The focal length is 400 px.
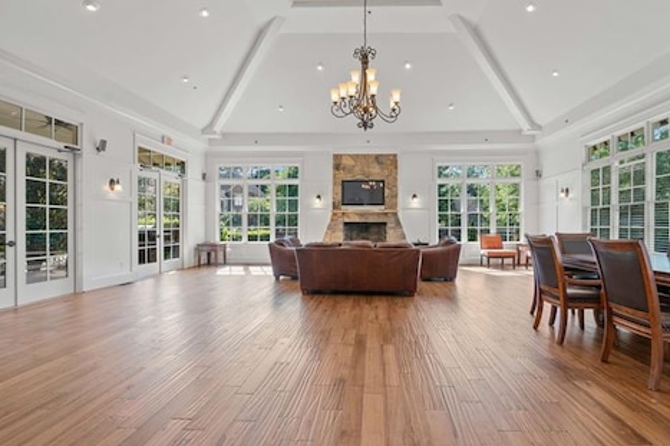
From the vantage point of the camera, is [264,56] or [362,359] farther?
[264,56]

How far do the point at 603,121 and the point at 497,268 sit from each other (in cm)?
392

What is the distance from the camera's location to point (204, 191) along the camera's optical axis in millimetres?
11057

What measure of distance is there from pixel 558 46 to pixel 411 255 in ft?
14.5

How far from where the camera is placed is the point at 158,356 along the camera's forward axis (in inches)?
134

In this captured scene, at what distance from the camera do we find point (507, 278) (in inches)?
300

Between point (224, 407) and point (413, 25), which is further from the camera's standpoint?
point (413, 25)

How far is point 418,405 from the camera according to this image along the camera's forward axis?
2.36 meters

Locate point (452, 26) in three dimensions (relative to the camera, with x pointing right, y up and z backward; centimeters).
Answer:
(219, 363, -704)

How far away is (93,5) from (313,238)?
6.84 m

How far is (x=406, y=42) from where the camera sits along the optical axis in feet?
25.3

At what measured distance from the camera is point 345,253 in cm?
603

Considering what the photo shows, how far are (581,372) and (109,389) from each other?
3.28 m

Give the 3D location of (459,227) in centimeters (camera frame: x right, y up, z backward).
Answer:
(345, -11, -1055)

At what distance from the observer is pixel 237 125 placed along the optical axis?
10.3 metres

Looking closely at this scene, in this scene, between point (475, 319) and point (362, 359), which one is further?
point (475, 319)

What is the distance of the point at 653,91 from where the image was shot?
18.9 feet

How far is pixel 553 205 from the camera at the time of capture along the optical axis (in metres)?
9.24

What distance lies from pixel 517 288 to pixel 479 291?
747mm

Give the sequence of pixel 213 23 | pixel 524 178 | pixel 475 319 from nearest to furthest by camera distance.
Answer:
pixel 475 319
pixel 213 23
pixel 524 178

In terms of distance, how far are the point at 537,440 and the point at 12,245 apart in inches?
248

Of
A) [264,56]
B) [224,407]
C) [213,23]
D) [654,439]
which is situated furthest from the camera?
[264,56]

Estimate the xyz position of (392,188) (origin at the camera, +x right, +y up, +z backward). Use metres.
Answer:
(1.59, 0.94, -10.55)
